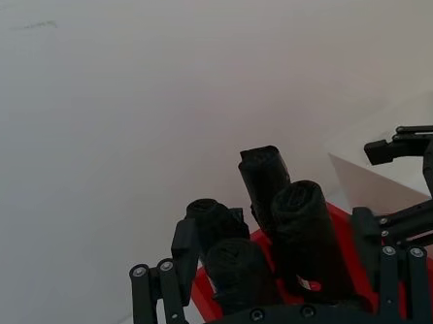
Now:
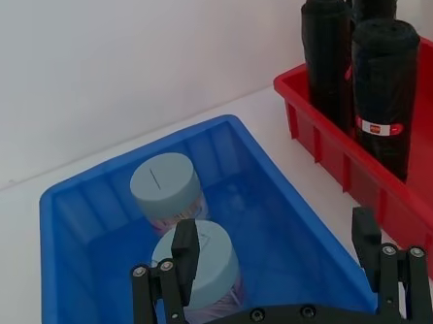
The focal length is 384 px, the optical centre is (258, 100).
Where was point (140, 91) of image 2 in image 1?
[61, 311]
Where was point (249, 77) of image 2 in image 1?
hidden
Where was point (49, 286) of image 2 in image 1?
out of view
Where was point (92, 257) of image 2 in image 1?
out of view
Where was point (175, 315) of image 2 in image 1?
on the gripper
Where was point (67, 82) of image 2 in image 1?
out of view
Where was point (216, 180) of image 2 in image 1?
out of view
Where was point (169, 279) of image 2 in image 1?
on the gripper
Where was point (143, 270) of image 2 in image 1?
on the gripper
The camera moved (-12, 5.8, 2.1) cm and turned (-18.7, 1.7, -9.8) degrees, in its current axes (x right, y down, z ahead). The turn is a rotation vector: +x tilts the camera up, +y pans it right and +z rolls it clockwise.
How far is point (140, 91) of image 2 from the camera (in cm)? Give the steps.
Same point in image 1: (61, 311)
Lens distortion: small
Without the rotation = (61, 311) rotated by (18.7, -1.7, 9.8) degrees = (47, 138)
Parallax in x = 47 - 140 = -93 px
Pixels from centre = 47 - 258 = -211 px
Depth = (focal length * move right - pixels from centre * move ahead) / parallax = (384 * (-12) - (-211) * 2.1) / (-93) = (-4608 - (-443.1)) / (-93) = -4164.9 / (-93) = 44.8 cm
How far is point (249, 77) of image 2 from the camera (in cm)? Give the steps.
Same point in image 1: hidden, so can't triangulate
Depth: about 49.9 cm
